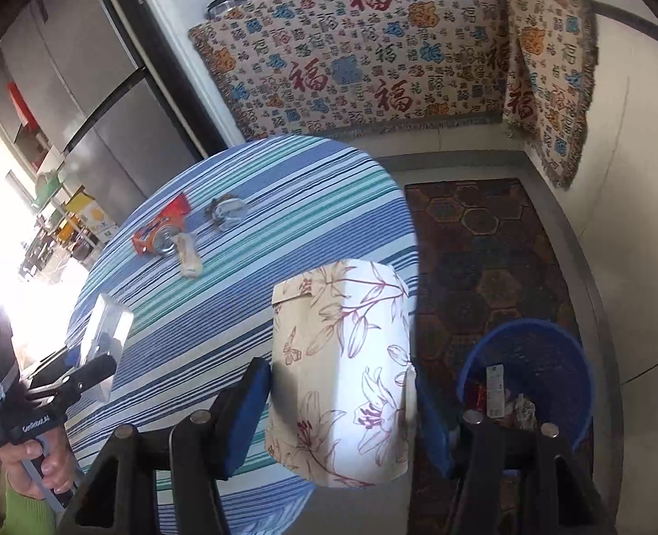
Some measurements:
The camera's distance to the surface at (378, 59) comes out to 64 centimetres.
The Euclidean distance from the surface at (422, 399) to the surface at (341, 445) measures 3 centimetres.
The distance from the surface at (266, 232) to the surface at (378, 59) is 69 centimetres.
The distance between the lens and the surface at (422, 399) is 8 centimetres.
